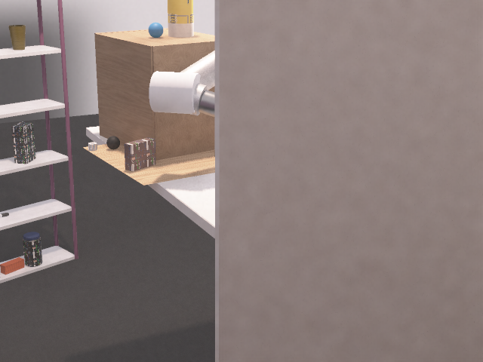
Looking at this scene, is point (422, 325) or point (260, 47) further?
point (422, 325)

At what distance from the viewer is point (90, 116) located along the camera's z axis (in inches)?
258.04

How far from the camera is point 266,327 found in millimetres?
1686

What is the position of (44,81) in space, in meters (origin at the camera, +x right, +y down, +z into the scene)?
(-0.932, -0.472, 3.465)

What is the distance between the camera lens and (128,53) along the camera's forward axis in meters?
2.088

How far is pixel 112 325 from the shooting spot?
9.808 feet

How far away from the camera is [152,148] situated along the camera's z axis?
2014 mm

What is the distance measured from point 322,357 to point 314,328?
0.093 meters

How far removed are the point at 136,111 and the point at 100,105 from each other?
236 mm

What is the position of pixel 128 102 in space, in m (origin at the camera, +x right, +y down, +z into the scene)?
(-0.329, -0.230, 2.140)

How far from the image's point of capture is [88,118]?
649.8 cm

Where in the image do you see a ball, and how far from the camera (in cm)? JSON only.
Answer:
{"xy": [155, 29], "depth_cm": 212.7}

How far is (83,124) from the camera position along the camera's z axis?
20.522 ft

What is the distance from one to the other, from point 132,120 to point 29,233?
1.571 metres

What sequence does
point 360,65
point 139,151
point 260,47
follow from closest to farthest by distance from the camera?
point 260,47, point 360,65, point 139,151

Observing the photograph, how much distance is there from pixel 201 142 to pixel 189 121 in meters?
0.077

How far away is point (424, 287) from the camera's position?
1893 mm

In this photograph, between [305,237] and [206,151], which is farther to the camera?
[206,151]
